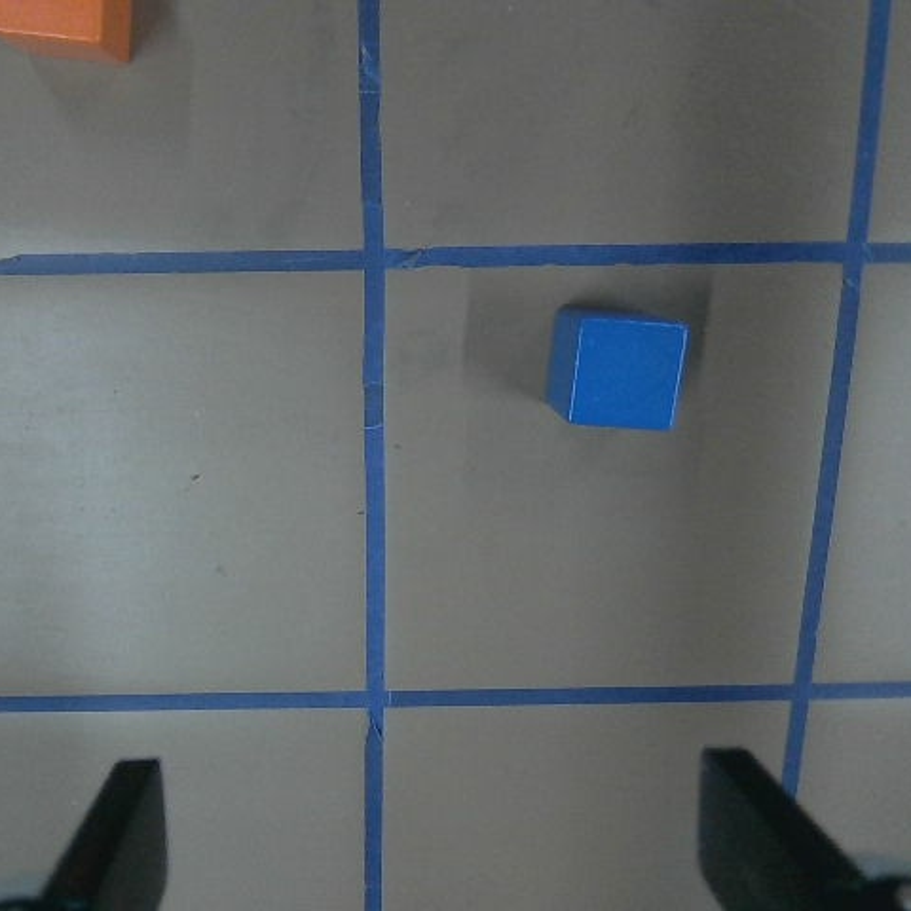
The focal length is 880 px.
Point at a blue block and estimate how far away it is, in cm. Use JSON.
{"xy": [615, 361], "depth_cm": 39.8}
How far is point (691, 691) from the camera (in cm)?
49.2
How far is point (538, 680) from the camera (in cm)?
49.0
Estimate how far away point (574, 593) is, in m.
0.478
